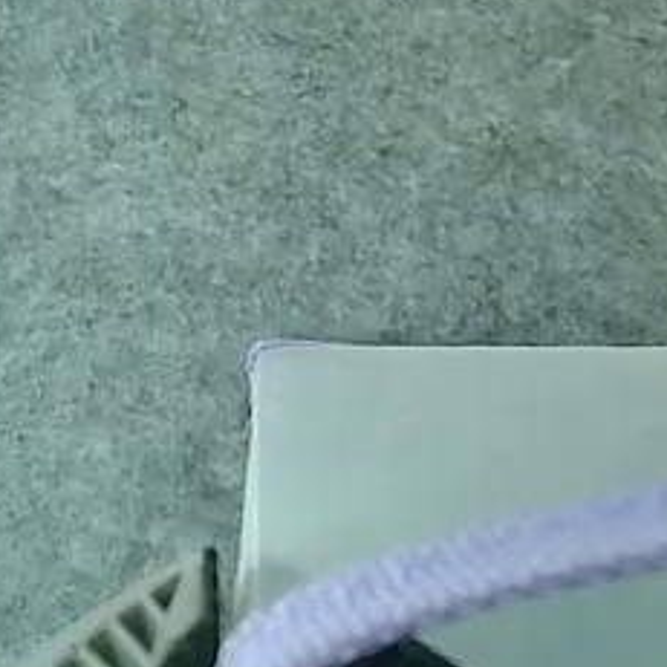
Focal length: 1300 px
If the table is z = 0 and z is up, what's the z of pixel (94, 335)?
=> It's 0.0 centimetres up.
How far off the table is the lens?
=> It's 28.4 centimetres up.
